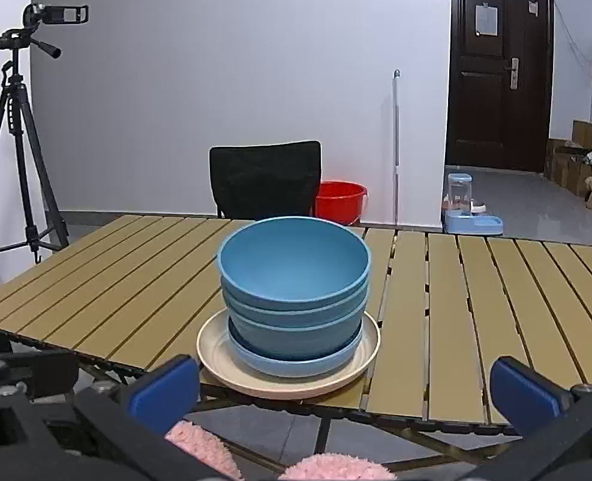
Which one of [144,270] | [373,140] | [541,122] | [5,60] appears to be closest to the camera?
[144,270]

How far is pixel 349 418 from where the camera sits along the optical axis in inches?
16.66

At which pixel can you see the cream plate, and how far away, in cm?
[219, 355], 48.7 cm

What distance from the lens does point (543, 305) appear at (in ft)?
1.805

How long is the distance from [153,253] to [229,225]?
0.194m

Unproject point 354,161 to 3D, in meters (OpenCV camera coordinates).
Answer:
(0.279, -0.380, 2.112)

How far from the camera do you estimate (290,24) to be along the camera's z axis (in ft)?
6.467

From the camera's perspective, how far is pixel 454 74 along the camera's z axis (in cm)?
382.9

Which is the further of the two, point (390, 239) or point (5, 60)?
point (5, 60)

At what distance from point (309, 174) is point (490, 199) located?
1994 mm

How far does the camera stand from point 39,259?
108.5cm

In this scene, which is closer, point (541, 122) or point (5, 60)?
point (5, 60)

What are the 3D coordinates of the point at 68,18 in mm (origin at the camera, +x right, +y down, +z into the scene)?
(-659, -621, 1028)

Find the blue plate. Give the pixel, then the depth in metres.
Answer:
(285,364), 0.434 metres

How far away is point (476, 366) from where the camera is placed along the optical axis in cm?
43.8

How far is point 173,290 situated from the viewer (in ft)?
2.127

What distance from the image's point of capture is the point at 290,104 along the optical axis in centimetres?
210.9

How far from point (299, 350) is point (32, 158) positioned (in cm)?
129.1

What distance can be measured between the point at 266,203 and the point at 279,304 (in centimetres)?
105.1
